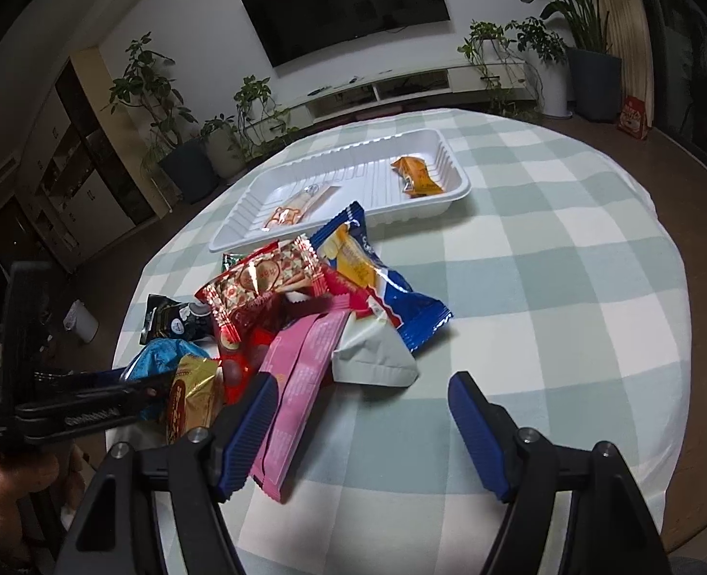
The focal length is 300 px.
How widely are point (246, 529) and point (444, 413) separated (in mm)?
134

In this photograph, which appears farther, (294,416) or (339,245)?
(339,245)

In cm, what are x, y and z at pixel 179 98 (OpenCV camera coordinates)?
(-147.0, -159.7, 179.5)

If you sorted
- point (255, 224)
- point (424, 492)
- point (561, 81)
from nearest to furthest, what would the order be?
point (424, 492), point (255, 224), point (561, 81)

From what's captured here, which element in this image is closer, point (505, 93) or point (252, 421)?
point (252, 421)

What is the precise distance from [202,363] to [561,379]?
0.215 metres

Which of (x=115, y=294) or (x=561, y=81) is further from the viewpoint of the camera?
(x=115, y=294)

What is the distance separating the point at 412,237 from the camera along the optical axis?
0.246 meters

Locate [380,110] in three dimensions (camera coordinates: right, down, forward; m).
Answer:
(0.177, -1.245, 1.811)

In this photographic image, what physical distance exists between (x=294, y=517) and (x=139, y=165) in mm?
3272

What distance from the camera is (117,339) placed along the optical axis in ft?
4.182

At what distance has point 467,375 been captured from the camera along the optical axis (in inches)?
3.84

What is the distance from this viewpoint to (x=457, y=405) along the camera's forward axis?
95 mm

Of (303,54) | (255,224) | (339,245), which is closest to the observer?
(339,245)

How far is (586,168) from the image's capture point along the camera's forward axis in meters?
0.238

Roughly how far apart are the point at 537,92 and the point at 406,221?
2.046m

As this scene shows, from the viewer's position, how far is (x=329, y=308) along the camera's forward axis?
0.166 meters

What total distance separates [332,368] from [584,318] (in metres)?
0.157

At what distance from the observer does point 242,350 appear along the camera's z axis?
16.3 centimetres

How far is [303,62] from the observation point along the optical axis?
5.626 feet

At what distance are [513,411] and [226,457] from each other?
0.440ft

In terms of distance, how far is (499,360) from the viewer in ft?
0.493

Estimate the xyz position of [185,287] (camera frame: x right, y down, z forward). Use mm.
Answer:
(-208, -1, 326)
